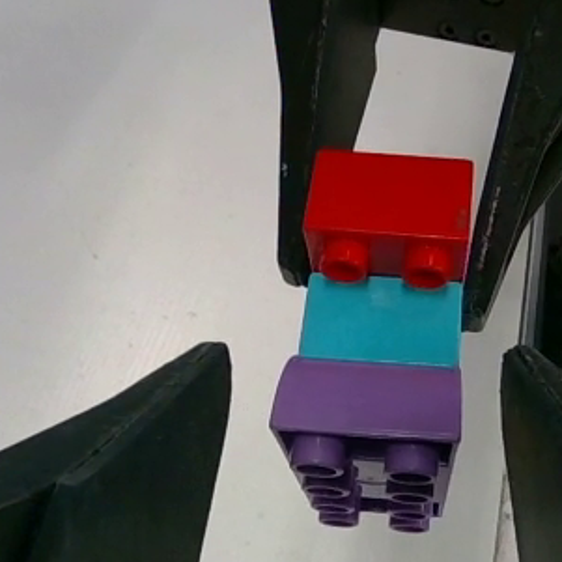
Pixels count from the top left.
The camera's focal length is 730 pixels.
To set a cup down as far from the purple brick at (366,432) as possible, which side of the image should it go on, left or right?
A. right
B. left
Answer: B
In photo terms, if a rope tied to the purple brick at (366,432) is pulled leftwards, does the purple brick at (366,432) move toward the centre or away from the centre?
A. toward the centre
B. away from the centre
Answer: A
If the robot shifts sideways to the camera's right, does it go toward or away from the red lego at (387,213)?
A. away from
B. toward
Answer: B
